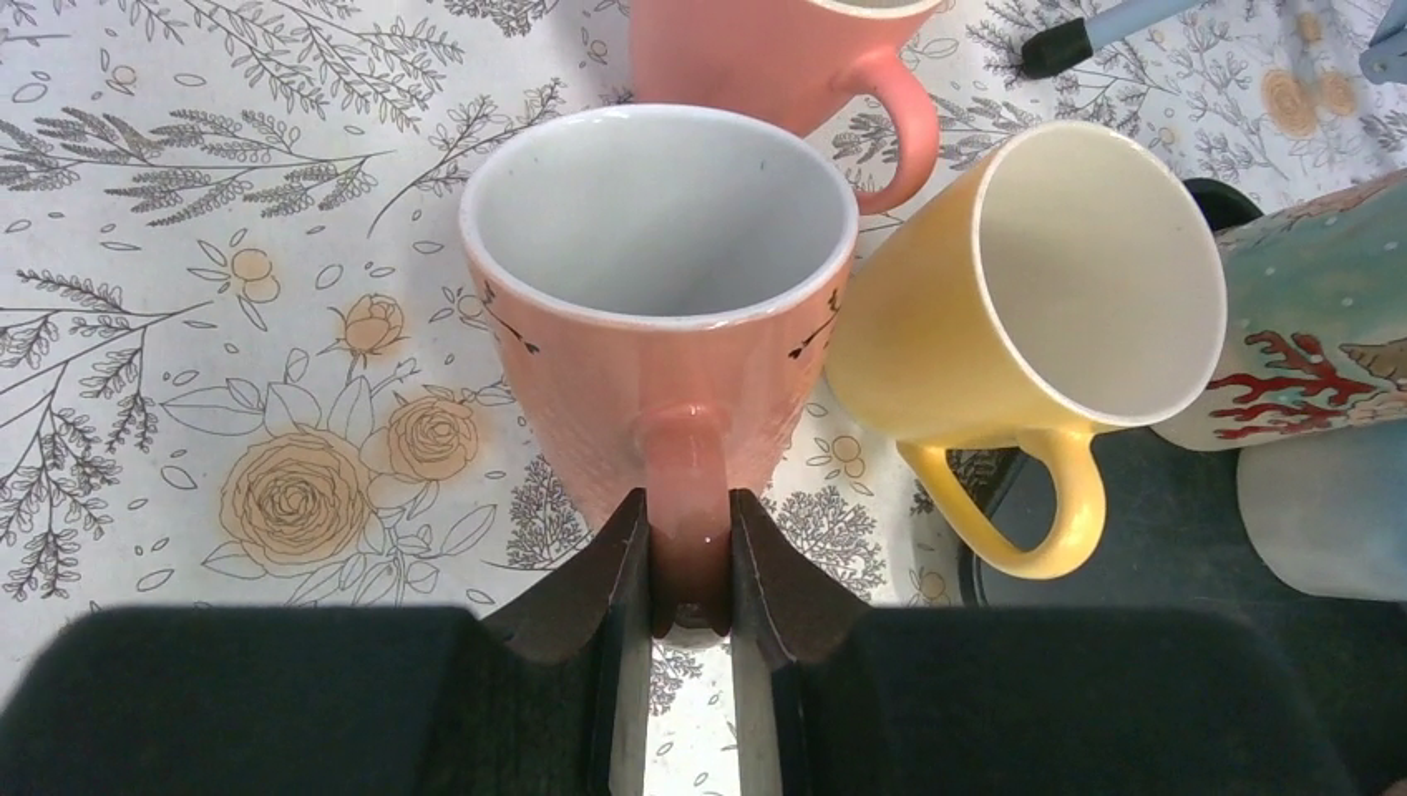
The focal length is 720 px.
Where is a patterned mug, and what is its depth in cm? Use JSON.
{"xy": [1311, 368], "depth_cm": 24.1}
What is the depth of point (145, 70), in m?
0.213
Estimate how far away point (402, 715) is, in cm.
3.1
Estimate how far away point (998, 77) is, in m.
0.316
